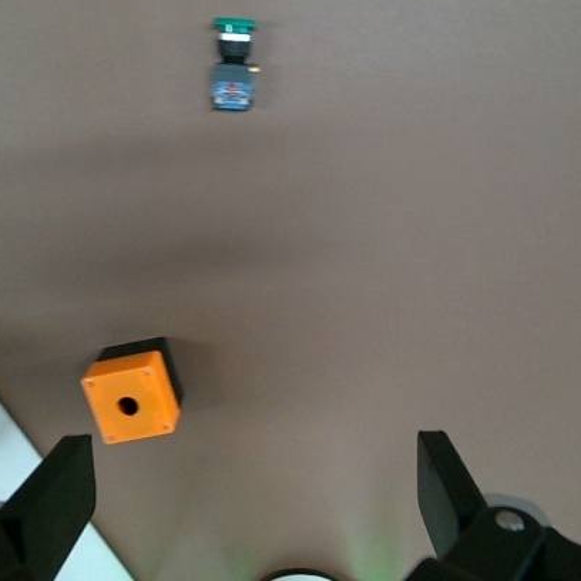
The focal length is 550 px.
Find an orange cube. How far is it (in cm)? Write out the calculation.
Position in the image: (131, 395)
Edges: (121, 354), (140, 439)
Apparent size = √((140 − 121)² + (439 − 354)²) = 87 px
True size ≈ 8.8 cm
Distance = focal length × true size / apparent size = 550 × 8.8 / 87 = 55.6 cm
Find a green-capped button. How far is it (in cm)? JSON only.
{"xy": [235, 64], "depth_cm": 48.4}
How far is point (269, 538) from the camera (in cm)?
67.9
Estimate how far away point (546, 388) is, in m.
0.611
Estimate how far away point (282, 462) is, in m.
0.642
